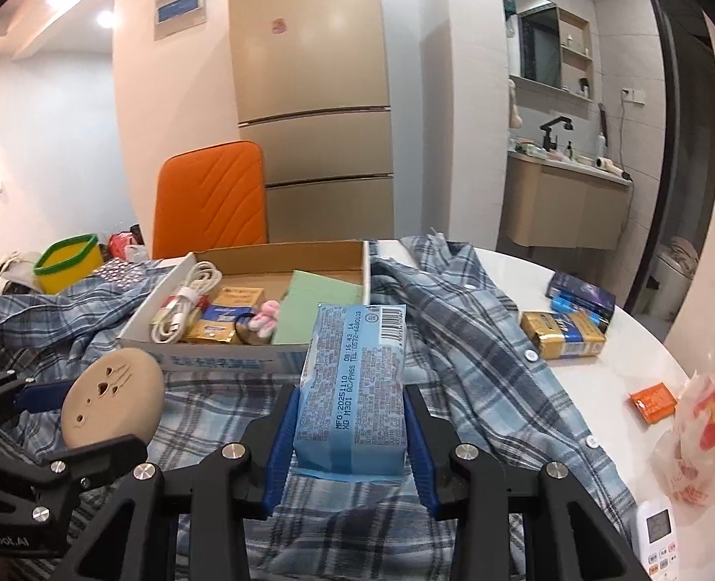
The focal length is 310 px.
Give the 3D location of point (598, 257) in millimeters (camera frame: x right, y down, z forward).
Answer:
(1556, -245, 1547)

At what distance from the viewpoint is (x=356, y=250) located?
0.37m

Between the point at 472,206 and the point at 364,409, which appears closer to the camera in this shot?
the point at 364,409

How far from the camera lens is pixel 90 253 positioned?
0.37m

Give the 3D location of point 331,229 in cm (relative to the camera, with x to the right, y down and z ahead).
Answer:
(-9.4, -22.4, 111.7)

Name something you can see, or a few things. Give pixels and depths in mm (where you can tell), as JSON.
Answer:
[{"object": "light blue tissue pack", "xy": [355, 381], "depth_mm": 110}, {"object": "orange chair", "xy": [211, 197], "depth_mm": 636}, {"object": "white table", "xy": [617, 356]}, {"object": "shirt", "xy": [476, 336], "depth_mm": 232}]

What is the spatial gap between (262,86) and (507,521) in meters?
1.13

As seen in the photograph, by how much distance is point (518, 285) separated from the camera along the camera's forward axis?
1.184ft

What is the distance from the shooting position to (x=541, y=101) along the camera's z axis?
1255 millimetres

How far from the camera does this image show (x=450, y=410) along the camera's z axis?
0.20 meters

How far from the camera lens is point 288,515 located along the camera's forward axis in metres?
0.14

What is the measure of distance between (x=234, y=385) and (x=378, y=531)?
0.16m

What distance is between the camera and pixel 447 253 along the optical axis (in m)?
0.40

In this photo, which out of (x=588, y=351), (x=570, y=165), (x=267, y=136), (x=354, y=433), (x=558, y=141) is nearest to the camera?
(x=354, y=433)

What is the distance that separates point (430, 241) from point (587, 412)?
0.31 m

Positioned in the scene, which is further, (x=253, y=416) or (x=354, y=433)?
(x=253, y=416)

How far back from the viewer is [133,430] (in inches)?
4.09

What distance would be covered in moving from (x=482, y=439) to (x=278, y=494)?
15.2 centimetres
